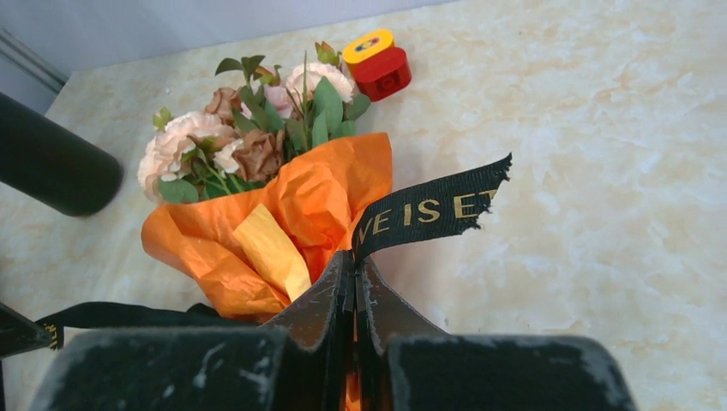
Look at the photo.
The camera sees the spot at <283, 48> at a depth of 21in.
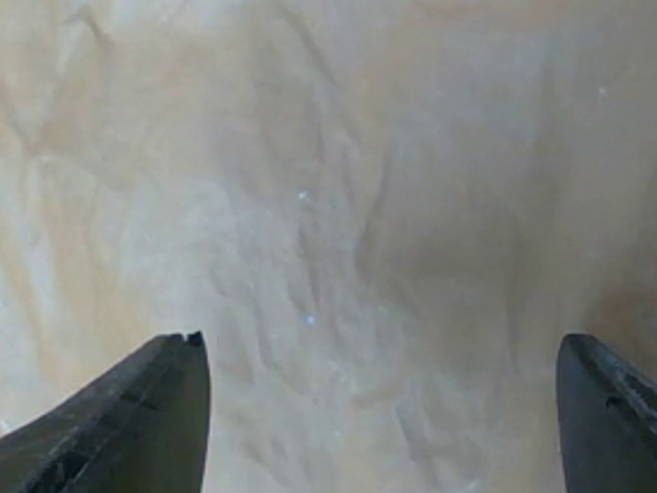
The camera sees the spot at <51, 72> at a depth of 8in.
